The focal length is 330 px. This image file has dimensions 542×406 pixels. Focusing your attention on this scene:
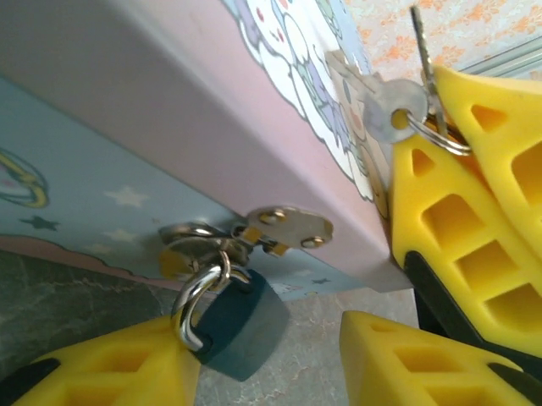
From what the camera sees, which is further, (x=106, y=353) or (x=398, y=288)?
(x=398, y=288)

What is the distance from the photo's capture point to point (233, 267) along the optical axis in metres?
0.075

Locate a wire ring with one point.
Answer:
(440, 139)

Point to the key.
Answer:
(418, 38)

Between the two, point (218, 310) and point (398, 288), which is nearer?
point (218, 310)

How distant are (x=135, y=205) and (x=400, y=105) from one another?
58 millimetres

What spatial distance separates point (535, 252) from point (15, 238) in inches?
4.18

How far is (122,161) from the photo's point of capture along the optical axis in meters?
0.046

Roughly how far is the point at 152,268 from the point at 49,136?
0.184 ft

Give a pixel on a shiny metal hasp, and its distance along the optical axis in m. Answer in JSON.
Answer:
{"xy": [288, 227], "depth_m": 0.060}

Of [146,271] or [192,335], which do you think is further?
[146,271]

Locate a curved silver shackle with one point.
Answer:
[196, 306]

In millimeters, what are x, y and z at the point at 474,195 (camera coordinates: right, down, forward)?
(43, -2, 68)

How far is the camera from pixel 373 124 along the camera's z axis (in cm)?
7.5

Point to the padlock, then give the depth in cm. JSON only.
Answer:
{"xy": [246, 330], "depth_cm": 7.7}

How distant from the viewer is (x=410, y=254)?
7.8 cm

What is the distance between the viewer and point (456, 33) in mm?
538

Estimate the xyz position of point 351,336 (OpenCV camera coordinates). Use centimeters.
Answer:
(2.1, 3.4, 8.5)

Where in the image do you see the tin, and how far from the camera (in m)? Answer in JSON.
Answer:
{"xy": [152, 101], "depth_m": 0.036}

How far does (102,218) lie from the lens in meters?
0.063

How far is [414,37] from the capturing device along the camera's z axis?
1.756 feet

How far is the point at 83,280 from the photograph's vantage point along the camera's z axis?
9.0 centimetres

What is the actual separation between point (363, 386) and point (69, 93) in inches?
3.12
